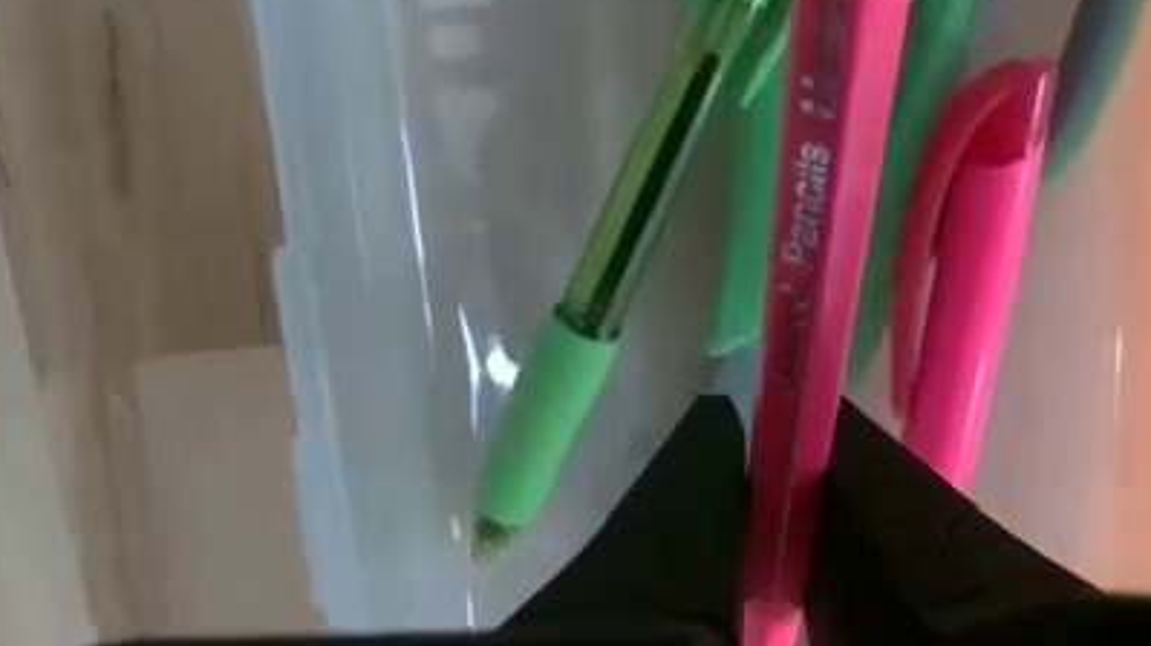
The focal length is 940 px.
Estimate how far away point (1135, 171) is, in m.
0.145
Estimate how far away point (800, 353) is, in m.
0.077
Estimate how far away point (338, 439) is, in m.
0.147
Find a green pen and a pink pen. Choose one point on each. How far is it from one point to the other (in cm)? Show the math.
Green pen: pixel (731, 33), depth ≈ 12.2 cm
Pink pen: pixel (982, 162), depth ≈ 12.8 cm
Gap in the image plane ≈ 3.9 cm
Depth gap = 12.8 - 12.2 = 0.6 cm
Distance = sqrt(gap in the image plane^2 + depth gap^2) = sqrt(3.9^2 + 0.6^2) = 3.9 cm
